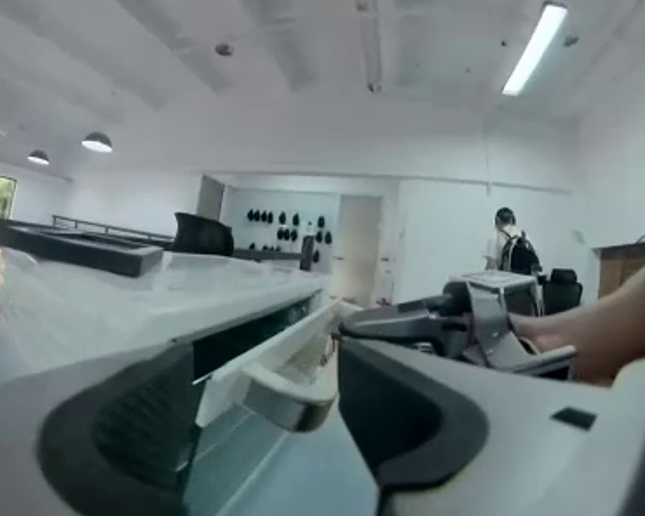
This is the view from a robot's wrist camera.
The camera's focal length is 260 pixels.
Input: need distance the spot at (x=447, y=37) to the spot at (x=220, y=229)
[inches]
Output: About 125.1 in
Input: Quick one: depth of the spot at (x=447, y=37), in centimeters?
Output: About 225.0 cm
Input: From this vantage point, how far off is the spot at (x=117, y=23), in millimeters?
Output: About 1875 mm
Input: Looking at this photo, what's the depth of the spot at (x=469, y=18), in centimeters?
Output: About 192.1 cm
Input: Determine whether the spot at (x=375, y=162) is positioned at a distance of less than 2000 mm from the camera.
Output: No
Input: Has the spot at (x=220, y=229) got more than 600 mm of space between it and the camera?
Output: Yes
